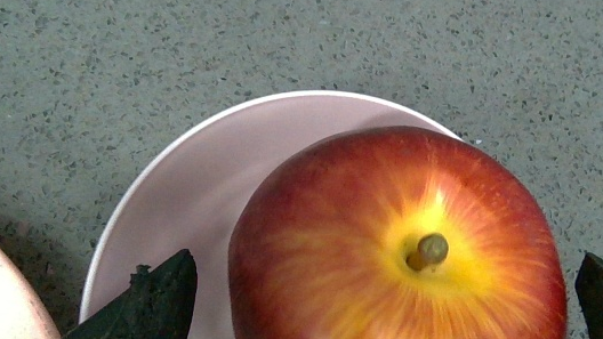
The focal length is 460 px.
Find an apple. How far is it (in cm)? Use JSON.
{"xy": [398, 290], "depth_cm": 8.2}
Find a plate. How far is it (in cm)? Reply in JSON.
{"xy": [186, 201], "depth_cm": 12.9}
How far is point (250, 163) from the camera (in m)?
0.14
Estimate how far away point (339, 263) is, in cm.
8.3
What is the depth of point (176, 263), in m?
0.09
